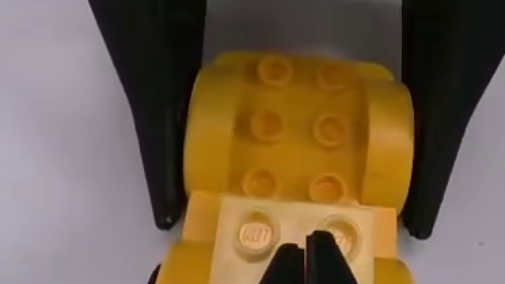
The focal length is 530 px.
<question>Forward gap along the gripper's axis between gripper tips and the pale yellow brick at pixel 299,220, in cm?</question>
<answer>1.2 centimetres.</answer>
